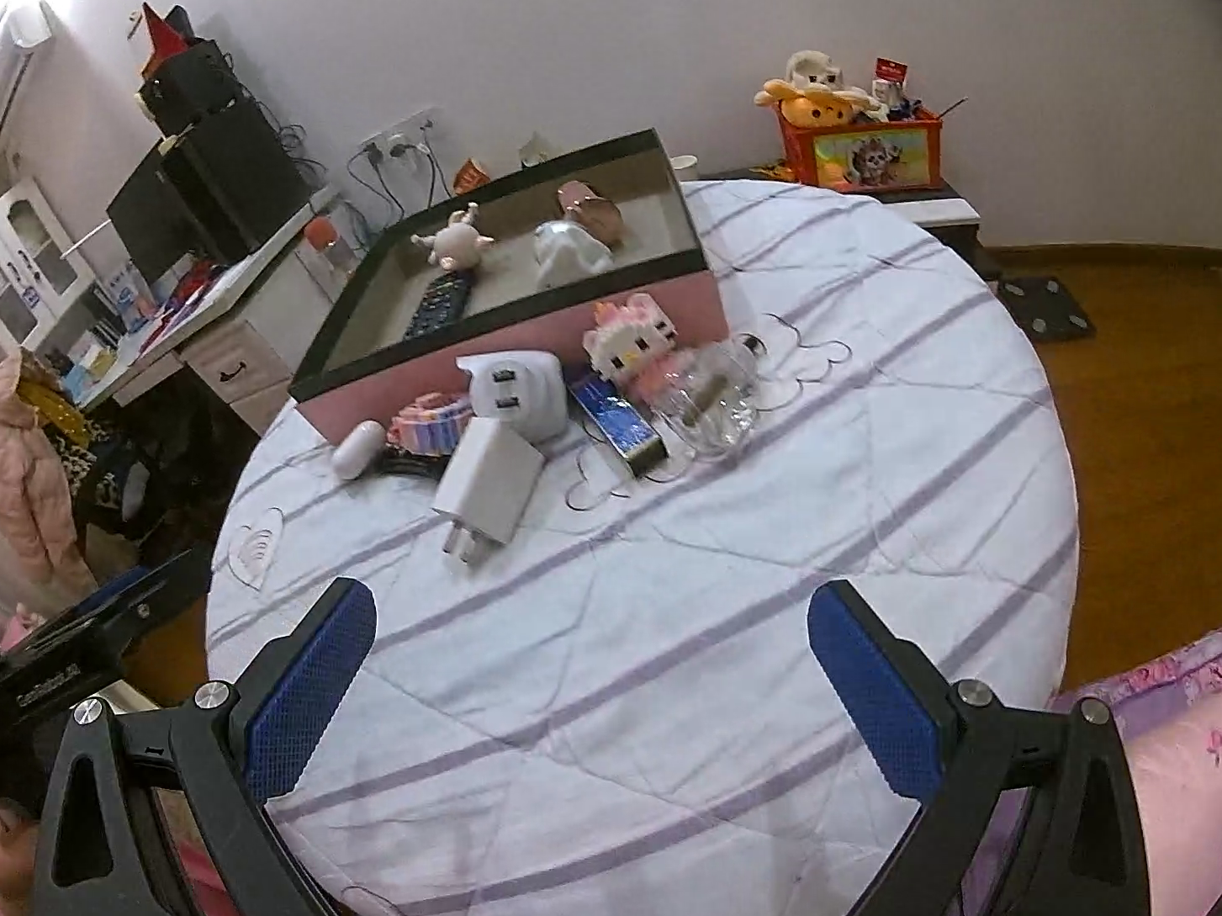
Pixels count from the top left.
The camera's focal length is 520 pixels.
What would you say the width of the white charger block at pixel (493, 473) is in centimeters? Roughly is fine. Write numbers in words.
Four centimetres
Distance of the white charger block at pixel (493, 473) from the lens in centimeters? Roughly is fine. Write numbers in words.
Twenty-three centimetres
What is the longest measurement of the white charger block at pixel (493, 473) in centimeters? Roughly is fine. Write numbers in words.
Six centimetres
